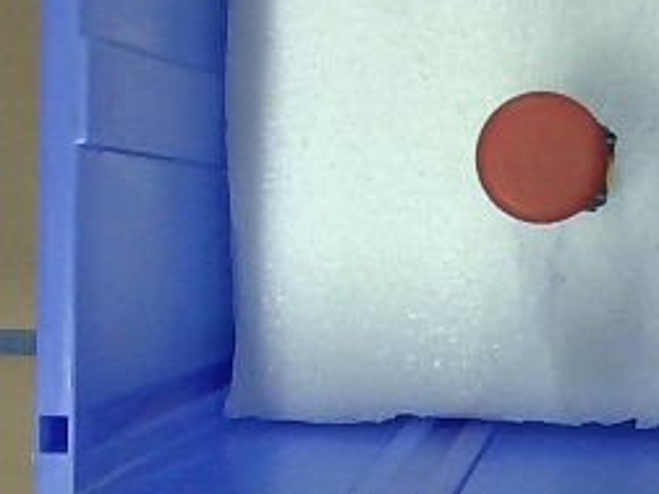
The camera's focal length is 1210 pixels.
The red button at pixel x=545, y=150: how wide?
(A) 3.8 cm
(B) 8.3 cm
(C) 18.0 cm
(A) 3.8 cm
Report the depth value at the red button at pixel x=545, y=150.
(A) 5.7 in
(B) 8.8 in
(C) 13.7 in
(C) 13.7 in
